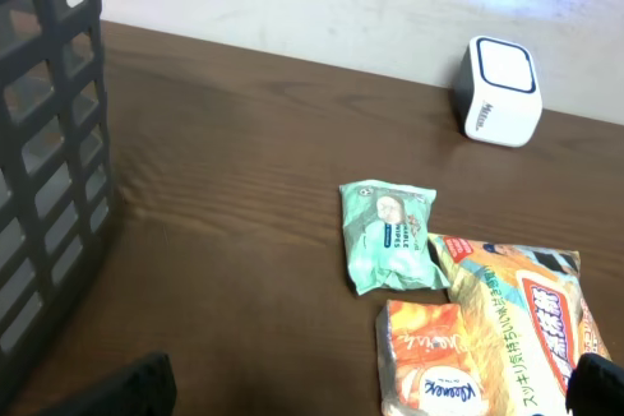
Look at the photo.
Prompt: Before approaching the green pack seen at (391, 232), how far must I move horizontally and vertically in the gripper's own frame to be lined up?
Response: Right: 0.016 metres, then down: 0.062 metres.

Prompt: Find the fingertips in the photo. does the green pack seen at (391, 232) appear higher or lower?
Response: Higher.

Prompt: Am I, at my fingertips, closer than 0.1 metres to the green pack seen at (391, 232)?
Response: No.

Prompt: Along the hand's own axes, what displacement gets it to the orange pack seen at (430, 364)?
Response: Right: 0.036 metres, then down: 0.100 metres, then forward: 0.108 metres.

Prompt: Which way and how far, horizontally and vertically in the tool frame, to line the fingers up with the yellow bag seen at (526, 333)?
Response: Right: 0.091 metres, then down: 0.086 metres.

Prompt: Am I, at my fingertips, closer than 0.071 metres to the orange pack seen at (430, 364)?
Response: No.

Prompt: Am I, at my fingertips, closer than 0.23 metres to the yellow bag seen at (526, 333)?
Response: Yes.

